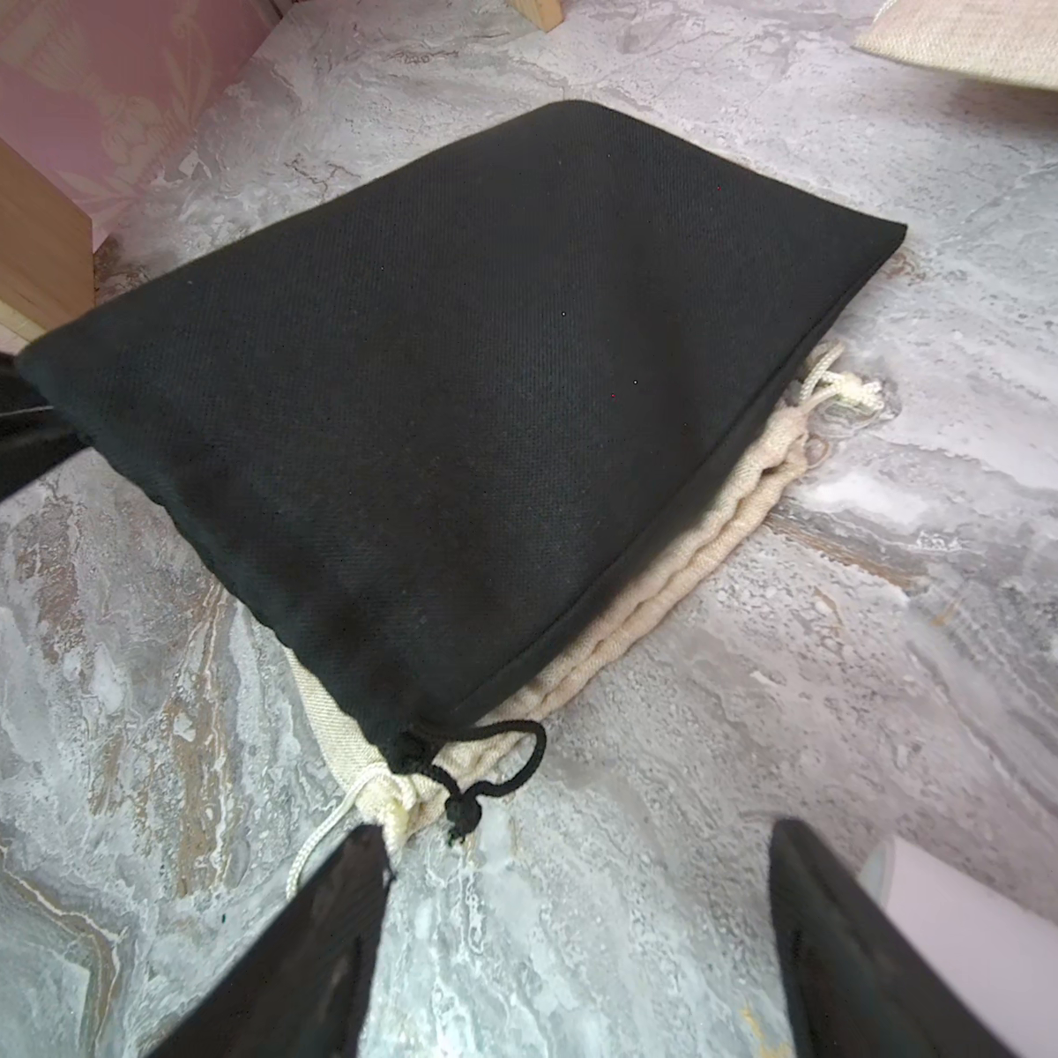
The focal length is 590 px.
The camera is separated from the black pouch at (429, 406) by 18.4 cm.
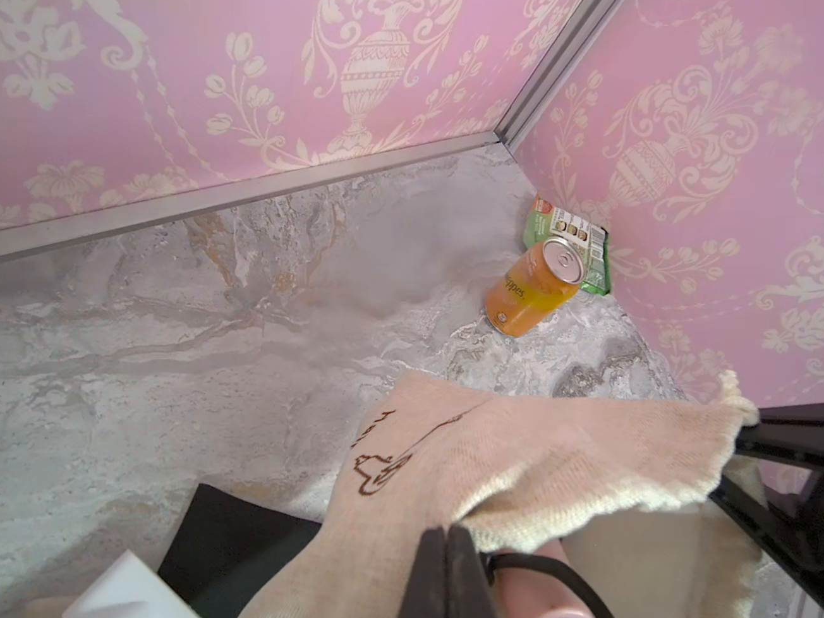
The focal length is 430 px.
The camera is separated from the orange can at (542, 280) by 42.9 cm.
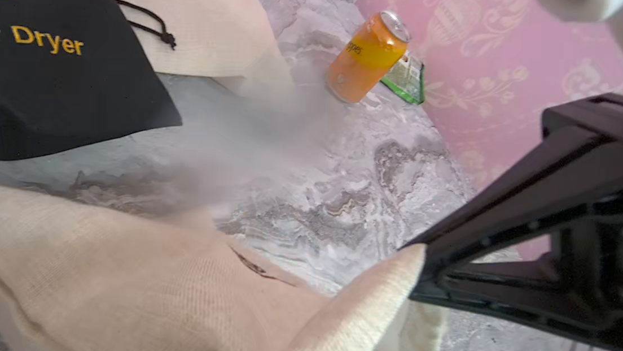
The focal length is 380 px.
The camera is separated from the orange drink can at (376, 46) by 48.6 cm.
